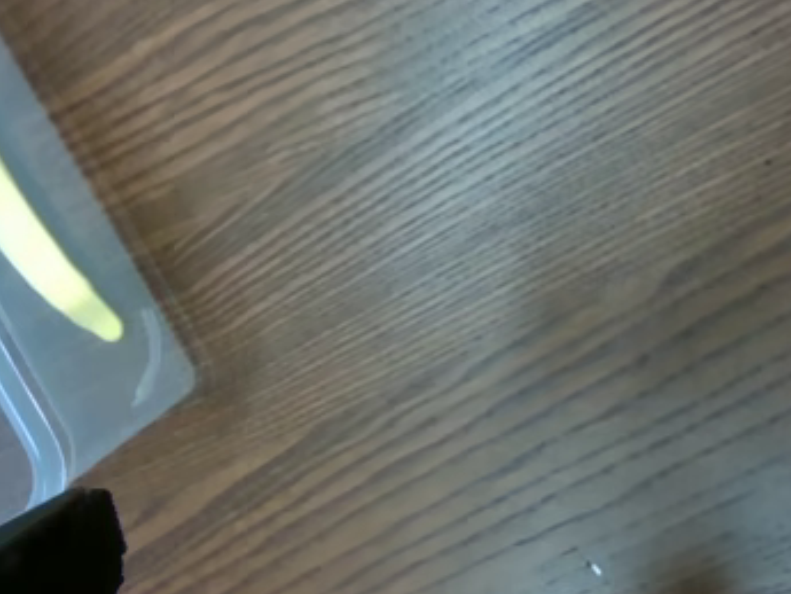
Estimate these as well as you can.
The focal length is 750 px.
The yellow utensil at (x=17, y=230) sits 28.9 centimeters from the camera.
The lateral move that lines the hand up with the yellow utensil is 17.5 centimeters to the left.
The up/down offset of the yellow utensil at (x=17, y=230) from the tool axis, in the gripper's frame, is 3.9 centimeters down.
